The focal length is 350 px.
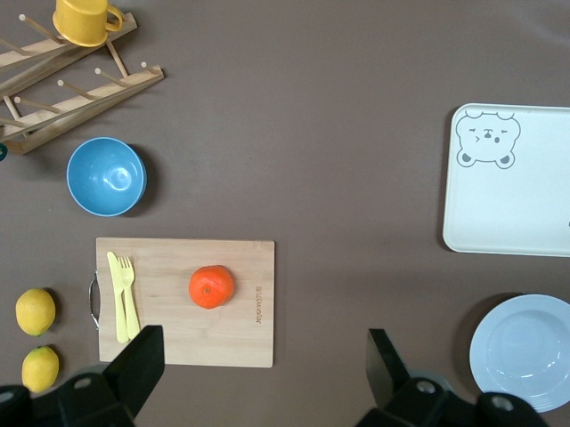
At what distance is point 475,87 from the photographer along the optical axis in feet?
2.016

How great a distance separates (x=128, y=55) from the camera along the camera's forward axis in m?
0.623

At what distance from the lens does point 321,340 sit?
0.653 metres

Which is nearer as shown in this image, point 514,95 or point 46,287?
point 514,95

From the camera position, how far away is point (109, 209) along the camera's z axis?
2.005ft

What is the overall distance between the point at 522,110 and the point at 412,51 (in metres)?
0.224

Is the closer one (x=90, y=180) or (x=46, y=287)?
(x=90, y=180)

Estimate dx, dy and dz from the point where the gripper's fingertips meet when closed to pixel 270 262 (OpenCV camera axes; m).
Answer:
(-0.022, 0.021, 0.467)

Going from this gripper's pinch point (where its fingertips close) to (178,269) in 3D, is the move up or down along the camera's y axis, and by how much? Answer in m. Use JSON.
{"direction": "down", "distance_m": 0.034}

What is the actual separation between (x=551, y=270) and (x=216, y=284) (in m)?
0.612

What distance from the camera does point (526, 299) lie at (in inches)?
24.33

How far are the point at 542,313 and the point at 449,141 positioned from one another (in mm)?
359

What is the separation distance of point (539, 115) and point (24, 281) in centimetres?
100.6

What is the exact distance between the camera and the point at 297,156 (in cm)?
63.0

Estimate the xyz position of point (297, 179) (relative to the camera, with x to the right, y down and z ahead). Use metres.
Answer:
(0.017, -0.070, 0.633)

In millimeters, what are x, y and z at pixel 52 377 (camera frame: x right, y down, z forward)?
(-440, 300, 639)

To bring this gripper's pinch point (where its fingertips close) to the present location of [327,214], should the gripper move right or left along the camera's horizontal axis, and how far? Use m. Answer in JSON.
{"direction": "right", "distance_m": 0.083}

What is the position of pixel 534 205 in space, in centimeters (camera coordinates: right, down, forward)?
(45.0, -2.2, 62.4)

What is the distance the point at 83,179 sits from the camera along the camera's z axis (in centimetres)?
60.4

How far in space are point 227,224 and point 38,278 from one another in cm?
38.1

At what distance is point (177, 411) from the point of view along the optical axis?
2.193 feet

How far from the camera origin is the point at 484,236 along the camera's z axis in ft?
2.063

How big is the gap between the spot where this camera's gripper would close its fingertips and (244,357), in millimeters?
527

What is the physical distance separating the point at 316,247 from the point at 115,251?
0.373 metres
